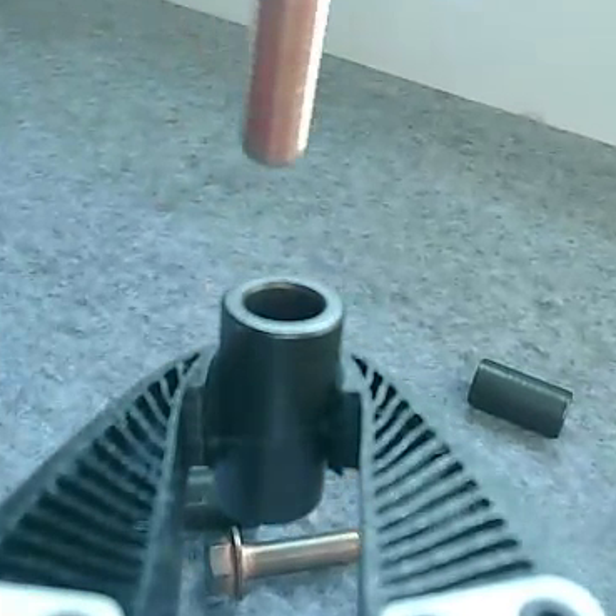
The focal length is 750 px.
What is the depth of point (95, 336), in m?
0.303
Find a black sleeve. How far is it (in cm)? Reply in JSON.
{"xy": [281, 399], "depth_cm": 11.6}
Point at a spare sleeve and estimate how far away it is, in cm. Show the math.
Location: (521, 398)
Opposite edges: (509, 423), (528, 375)
Span in pixels = sqrt((528 - 509)^2 + (423 - 375)^2) = 52 px
True span: about 1.9 cm
Distance = focal length * true span / span in pixels = 750 * 1.9 / 52 = 27.4 cm
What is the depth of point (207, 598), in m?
0.218
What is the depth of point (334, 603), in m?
0.219
